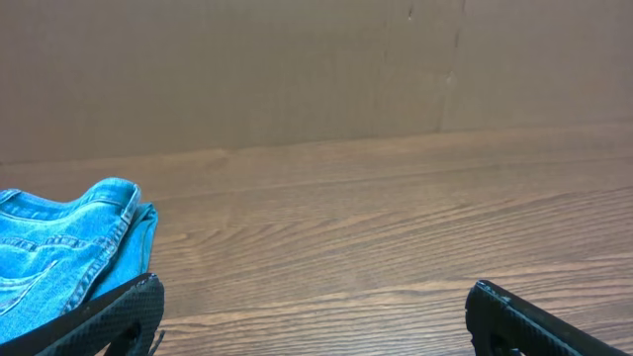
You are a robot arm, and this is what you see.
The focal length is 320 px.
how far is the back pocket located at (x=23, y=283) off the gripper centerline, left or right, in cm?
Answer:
25.4 cm left
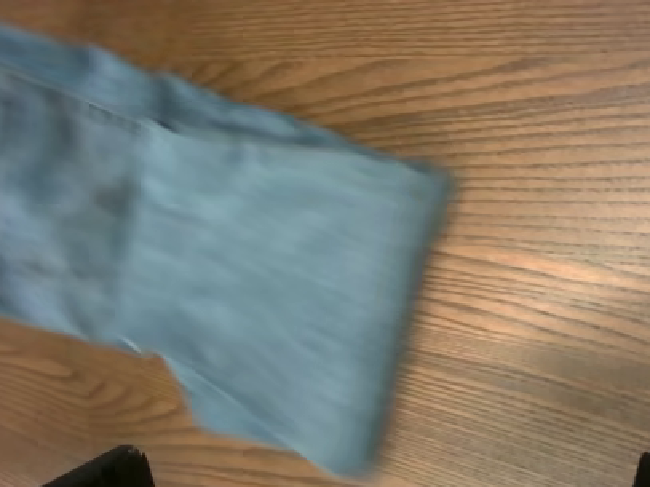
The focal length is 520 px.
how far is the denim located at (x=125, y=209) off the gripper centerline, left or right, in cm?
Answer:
22.0 cm left
